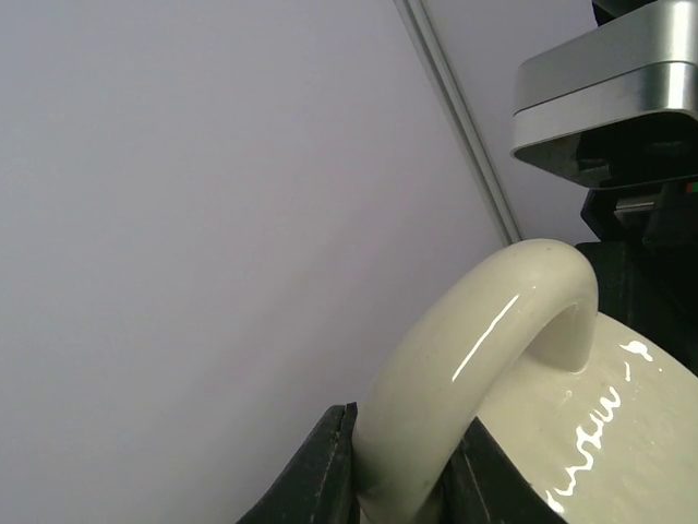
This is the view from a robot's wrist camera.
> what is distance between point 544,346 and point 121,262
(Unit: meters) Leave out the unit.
0.34
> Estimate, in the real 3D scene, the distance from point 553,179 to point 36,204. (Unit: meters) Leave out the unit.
0.65
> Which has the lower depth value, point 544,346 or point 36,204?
point 544,346
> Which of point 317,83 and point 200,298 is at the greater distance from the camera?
point 317,83
